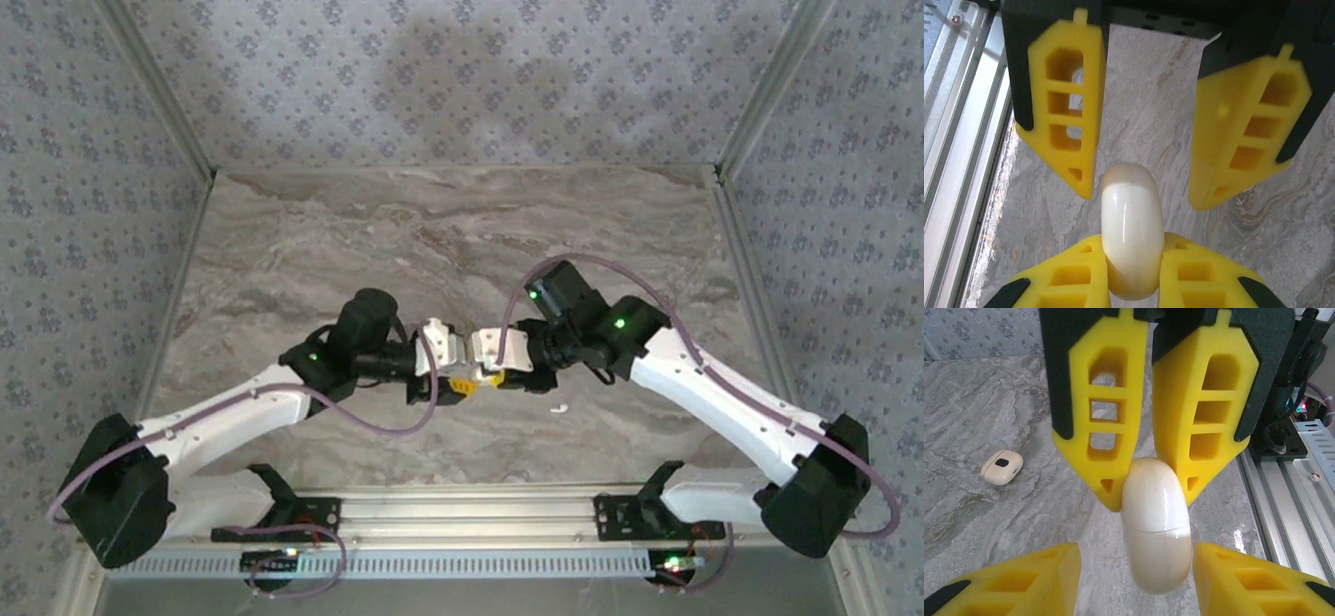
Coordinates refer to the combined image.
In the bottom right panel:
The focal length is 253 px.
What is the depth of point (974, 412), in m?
0.45
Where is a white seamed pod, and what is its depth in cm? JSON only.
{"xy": [1155, 526], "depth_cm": 7.3}
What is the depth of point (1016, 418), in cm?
43.0
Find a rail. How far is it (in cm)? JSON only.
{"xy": [1296, 500], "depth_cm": 29.2}
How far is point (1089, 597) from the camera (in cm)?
24.6
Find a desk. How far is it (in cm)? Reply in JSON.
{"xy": [1001, 398], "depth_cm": 47.2}
